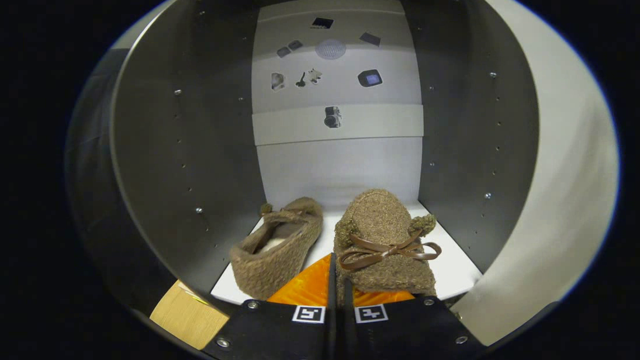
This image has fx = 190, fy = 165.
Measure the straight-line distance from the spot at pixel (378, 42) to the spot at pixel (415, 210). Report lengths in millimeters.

409 millimeters

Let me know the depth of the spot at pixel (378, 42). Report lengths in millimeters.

277 millimeters

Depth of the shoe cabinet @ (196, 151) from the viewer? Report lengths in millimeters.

201 millimeters

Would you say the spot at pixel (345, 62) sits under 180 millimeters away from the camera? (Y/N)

N

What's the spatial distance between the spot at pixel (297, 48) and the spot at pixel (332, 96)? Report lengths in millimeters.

149 millimeters

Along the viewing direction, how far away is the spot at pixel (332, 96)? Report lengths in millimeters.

326 millimeters

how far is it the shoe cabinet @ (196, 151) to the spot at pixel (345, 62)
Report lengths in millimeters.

312 millimeters

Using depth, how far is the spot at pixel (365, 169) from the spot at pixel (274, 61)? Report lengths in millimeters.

317 millimeters

